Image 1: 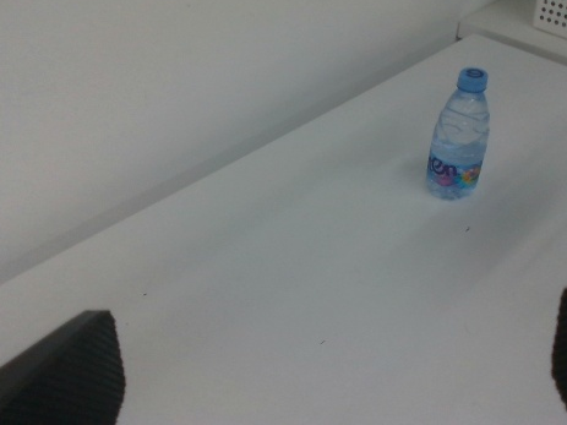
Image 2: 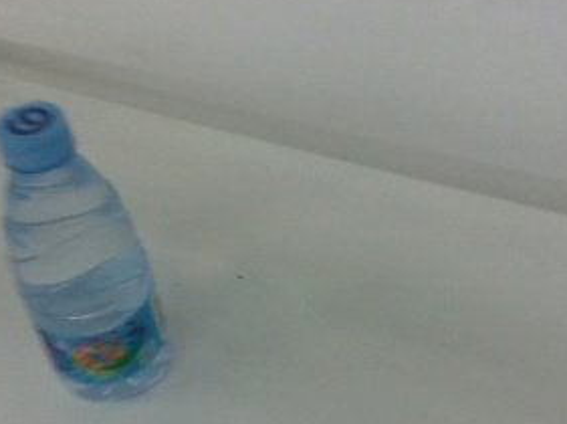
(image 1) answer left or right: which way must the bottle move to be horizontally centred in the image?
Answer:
Left.
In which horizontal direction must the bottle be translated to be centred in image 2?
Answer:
Right.
